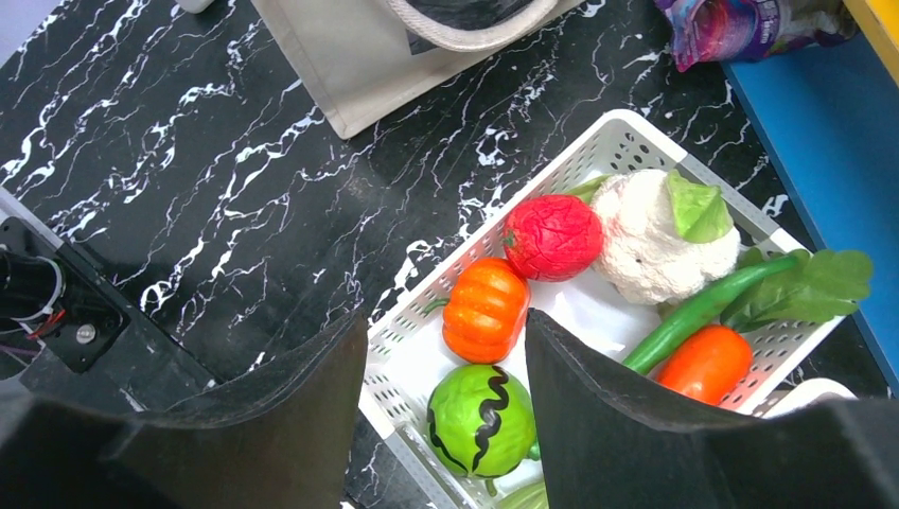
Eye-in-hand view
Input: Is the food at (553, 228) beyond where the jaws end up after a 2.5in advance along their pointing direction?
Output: Yep.
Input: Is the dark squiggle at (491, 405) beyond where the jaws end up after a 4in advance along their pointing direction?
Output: Nope.
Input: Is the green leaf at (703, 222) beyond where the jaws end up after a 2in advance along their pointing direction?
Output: Yep.
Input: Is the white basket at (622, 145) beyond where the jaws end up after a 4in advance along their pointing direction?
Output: Yep.
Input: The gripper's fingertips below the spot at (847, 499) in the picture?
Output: Nope.
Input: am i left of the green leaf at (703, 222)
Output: Yep.
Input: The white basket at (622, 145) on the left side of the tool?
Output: Nope.
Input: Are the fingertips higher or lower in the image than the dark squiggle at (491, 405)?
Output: Higher.
